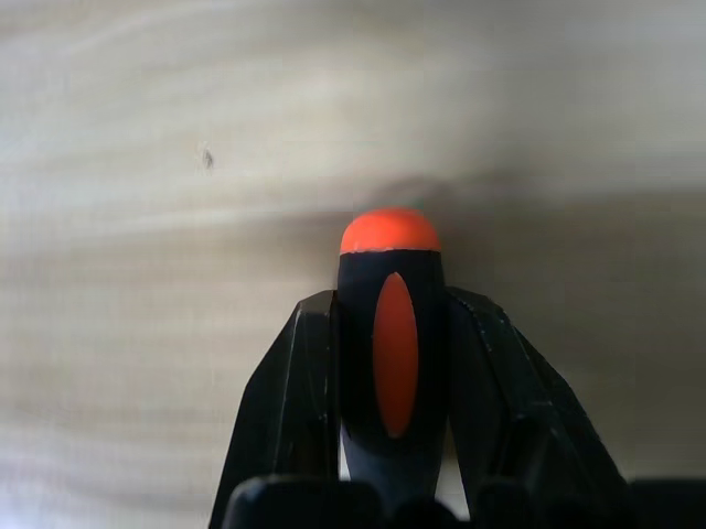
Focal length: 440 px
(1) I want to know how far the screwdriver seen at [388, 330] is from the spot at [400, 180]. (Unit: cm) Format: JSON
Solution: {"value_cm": 4.4}
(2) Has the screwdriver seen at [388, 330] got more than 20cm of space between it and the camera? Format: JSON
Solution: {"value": false}
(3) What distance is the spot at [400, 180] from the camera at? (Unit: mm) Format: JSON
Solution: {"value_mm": 114}
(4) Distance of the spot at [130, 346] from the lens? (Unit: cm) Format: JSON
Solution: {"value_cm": 12.8}
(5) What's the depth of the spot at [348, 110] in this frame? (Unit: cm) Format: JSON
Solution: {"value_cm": 11.9}
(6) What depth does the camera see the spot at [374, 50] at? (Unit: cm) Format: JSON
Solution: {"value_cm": 12.0}
